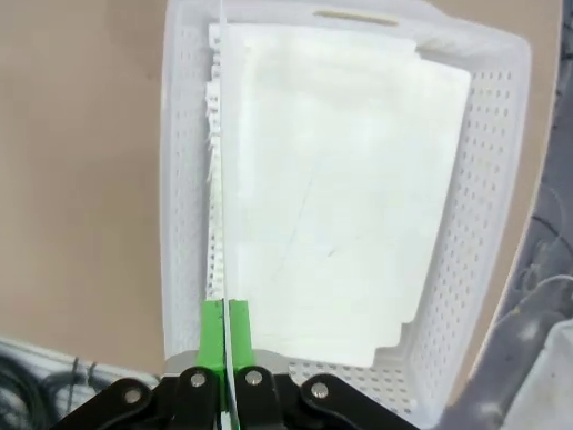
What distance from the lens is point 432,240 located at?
308 mm

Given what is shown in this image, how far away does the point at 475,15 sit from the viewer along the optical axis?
26.0 cm

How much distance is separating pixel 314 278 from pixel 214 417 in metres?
0.236

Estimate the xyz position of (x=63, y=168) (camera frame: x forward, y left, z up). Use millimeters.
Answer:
(304, 187, 41)

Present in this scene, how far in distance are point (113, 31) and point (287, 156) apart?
0.549 feet

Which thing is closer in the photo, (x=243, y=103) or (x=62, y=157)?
(x=243, y=103)

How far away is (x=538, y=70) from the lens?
10.56 inches

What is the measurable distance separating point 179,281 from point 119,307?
113 millimetres

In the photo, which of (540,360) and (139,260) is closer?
(139,260)

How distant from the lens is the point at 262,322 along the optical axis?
33.3cm

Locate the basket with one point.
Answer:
(174,181)

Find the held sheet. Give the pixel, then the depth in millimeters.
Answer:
[220,127], 279 millimeters

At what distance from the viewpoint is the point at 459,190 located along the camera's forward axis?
0.929ft

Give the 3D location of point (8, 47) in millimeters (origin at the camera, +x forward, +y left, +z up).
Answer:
(272, 239, 151)

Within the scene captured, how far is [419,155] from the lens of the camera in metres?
0.289

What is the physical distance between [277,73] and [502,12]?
186 mm

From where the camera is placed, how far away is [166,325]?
256 mm

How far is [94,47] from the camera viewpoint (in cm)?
27.4

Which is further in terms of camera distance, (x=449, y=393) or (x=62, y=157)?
(x=62, y=157)
